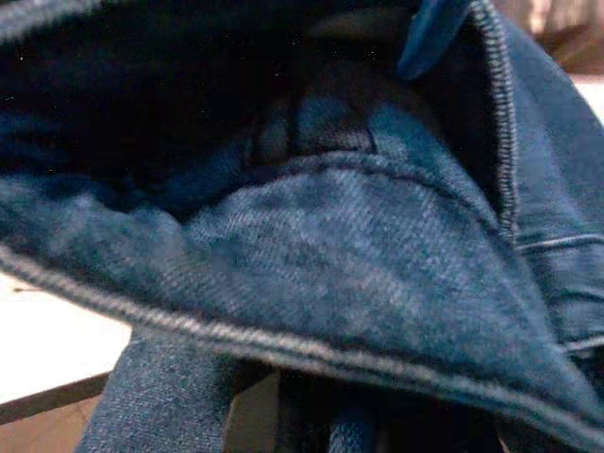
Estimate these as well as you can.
- Is the spot at [295, 274] in excess of 3 centimeters from the lens? True or false?
- True.
- Let me know the depth of the spot at [246, 233].
- 6.5 centimeters.
- Is the spot at [174, 397] nearer the camera than the spot at [263, 407], or is it the reverse?
- The spot at [263, 407].
- Find the distance between the spot at [316, 164] and the spot at [263, 407].
- 4.3 centimeters.
- Distance of the spot at [327, 135] from the lens?
- 7.1 centimeters.
- Depth of the spot at [316, 164] from the viewer?
- 6.9 centimeters.
